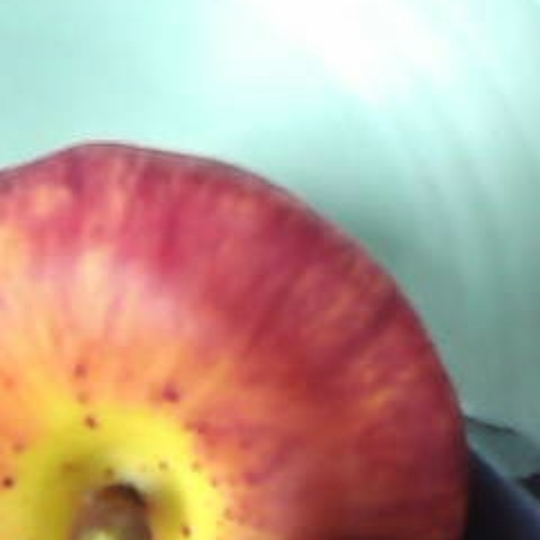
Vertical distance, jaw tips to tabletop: 3.5 centimeters
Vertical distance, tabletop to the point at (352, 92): 0.0 centimeters
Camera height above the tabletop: 16.8 centimeters
